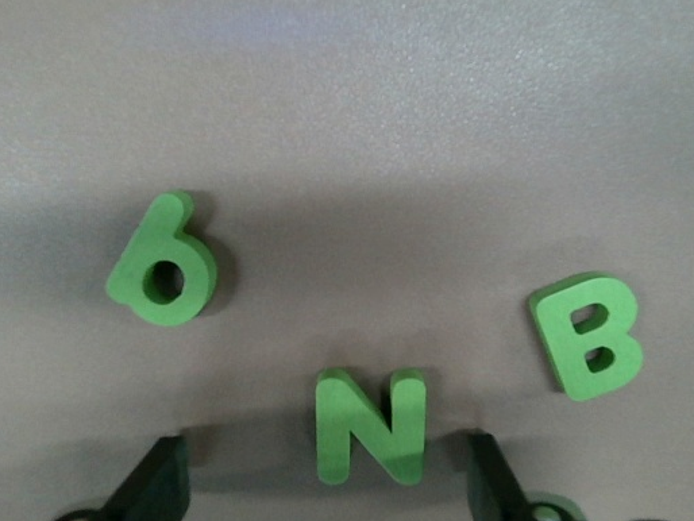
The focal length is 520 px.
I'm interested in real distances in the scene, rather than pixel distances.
Calculate the distance from the spot at pixel (462, 46) to the spot at pixel (687, 471).
=> 13.5 centimetres
How far back from the lens is the spot at pixel (50, 57)?
=> 13.1 centimetres
Is the spot at pixel (559, 104) out past 30 centimetres from the camera? Answer yes or no.
=> No
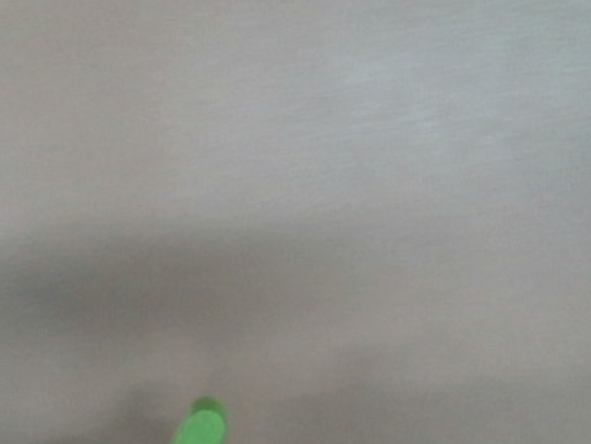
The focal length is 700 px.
Calculate the distance from the spot at pixel (110, 115) to the spot at pixel (378, 169).
=> 7.9 centimetres
How far back from the lens is the spot at pixel (0, 299)?
=> 20.1 centimetres
Is the spot at pixel (110, 115) out past 10 centimetres from the camera? Answer yes or no.
=> Yes
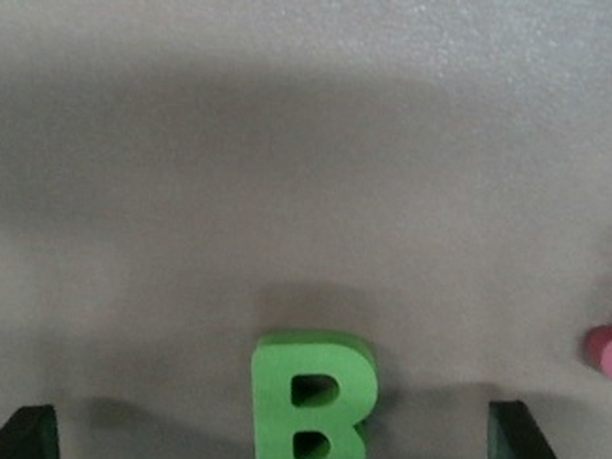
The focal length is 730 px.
Calculate the distance from the spot at pixel (471, 220) to the spot at pixel (318, 395).
=> 4.7 centimetres
How far back from the lens is the spot at pixel (318, 395)?
=> 15.2 centimetres
Is the spot at pixel (558, 16) out past 20 centimetres from the camera? Answer yes or no.
=> No
